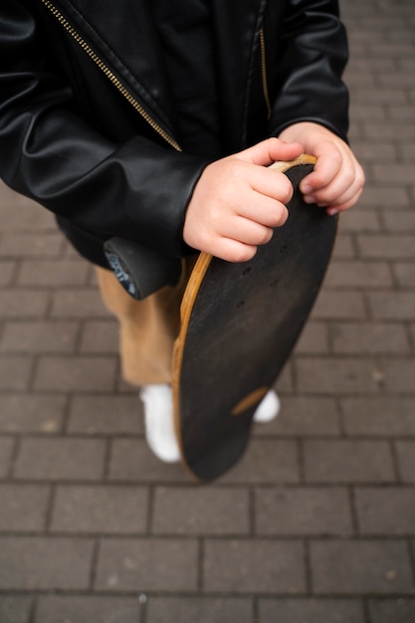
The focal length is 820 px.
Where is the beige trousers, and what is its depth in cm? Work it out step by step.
Position in the image: (144, 327)
Opposite edges: (111, 272), (155, 382)
Size in pixels = √((155 − 111)² + (382 − 272)²) = 118 px
Actual size ≈ 20.7 cm
Distance = focal length × actual size ÷ size in pixels = 820 × 20.7 ÷ 118 = 143.8 cm
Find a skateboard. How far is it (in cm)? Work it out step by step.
Position in the image: (233, 324)
Opposite edges: (185, 465), (305, 154)
Size in pixels = √((305 − 185)² + (465 − 154)²) = 333 px
Actual size ≈ 49.6 cm
Distance = focal length × actual size ÷ size in pixels = 820 × 49.6 ÷ 333 = 122.1 cm
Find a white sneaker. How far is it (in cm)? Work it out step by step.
Position in the image: (160, 422)
Opposite edges: (153, 385), (167, 462)
Size in pixels = √((167 − 153)² + (462 − 385)²) = 78 px
Actual size ≈ 15.5 cm
Distance = focal length × actual size ÷ size in pixels = 820 × 15.5 ÷ 78 = 162.9 cm
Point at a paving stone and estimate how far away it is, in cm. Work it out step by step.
Position in the image: (199, 610)
Opposite edges: (147, 609), (251, 610)
Size in pixels = √((251 − 147)² + (610 − 609)²) = 104 px
Actual size ≈ 18.5 cm
Distance = focal length × actual size ÷ size in pixels = 820 × 18.5 ÷ 104 = 145.9 cm
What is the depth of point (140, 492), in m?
1.594
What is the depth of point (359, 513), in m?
1.560
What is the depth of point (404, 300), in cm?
189.5
